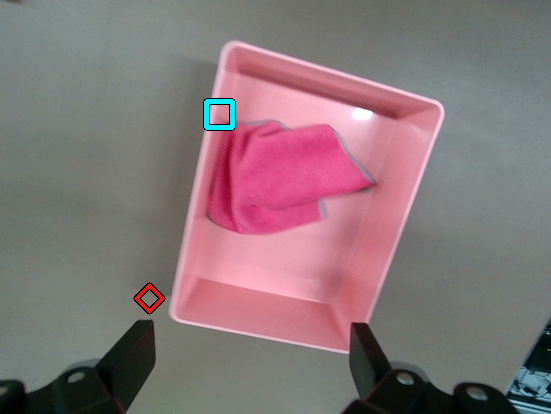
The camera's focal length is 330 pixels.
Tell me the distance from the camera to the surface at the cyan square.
It's about 37.6cm away.
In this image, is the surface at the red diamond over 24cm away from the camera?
Yes
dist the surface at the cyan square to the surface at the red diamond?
Somewhere around 30.0cm.
